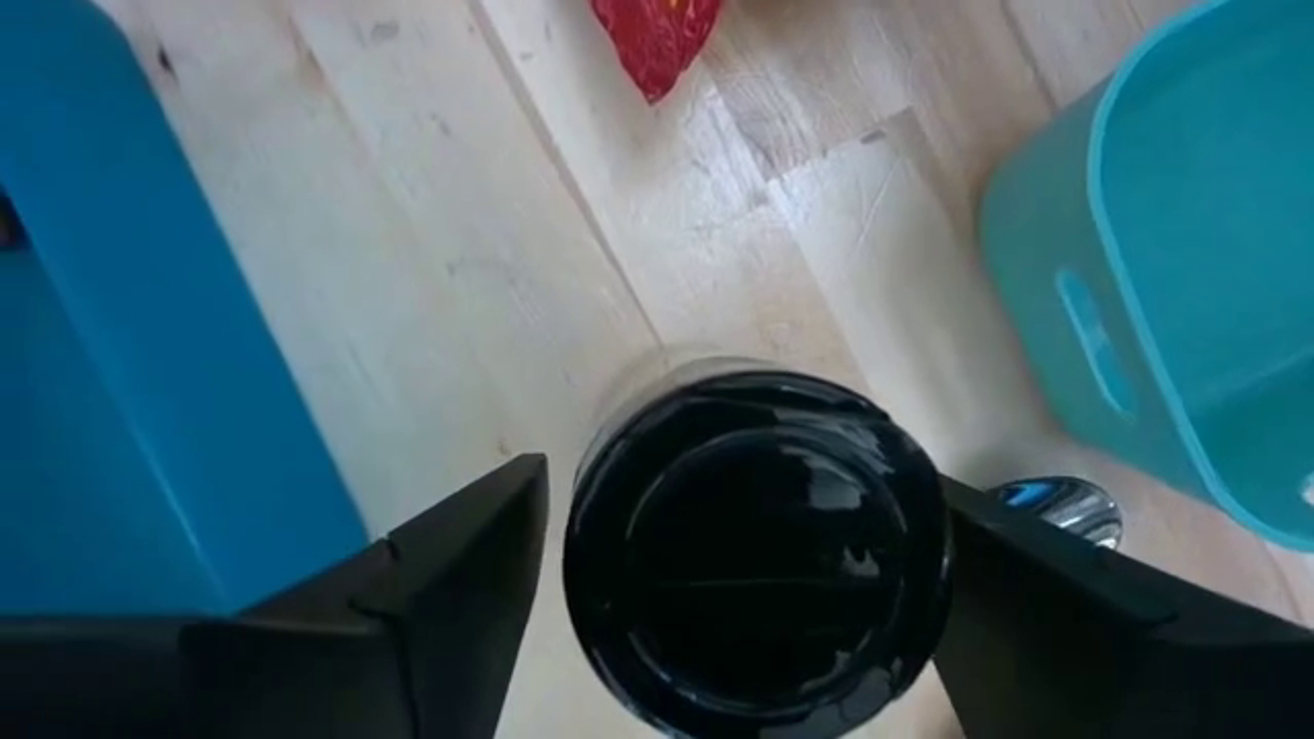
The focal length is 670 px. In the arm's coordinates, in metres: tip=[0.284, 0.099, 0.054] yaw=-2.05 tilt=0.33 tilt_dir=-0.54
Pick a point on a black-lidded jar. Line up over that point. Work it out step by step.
Black-lidded jar: at (760, 547)
Where the gripper would land: (722, 485)
Offset right in the picture ≈ 0.000 m
Offset up in the picture ≈ 0.000 m
Picture right, in the arm's axes = (cos(yaw), sin(yaw)) = (cos(-2.05), sin(-2.05)) = (-0.461, -0.887)
Picture up, in the arm's axes = (-sin(yaw), cos(yaw)) = (0.887, -0.461)
Move = offset right × picture right + offset up × picture up = 0.000 × (-0.461, -0.887) + 0.000 × (0.887, -0.461) = (0.000, 0.000) m
Target = tip + move = (0.284, 0.099) + (0.000, 0.000) = (0.284, 0.099) m
Distance to move = √(0.000² + 0.000²) = 0.000 m
Lined up before moving (within 0.02 m)? 0.000 < 0.02, so yes
